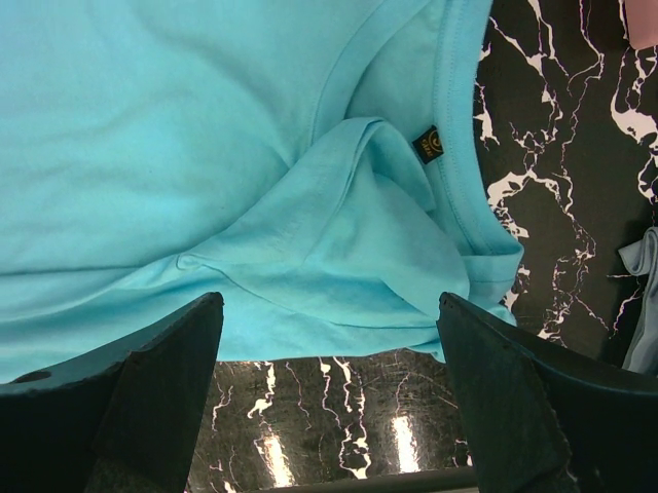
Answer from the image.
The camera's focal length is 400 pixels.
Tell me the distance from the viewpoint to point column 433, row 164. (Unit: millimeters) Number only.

235

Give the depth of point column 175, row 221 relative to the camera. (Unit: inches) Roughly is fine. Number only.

10

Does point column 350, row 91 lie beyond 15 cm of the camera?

yes

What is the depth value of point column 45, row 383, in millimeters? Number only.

69

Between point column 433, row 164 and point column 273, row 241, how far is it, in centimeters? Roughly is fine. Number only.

10

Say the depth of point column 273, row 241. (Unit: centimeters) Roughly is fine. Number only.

23

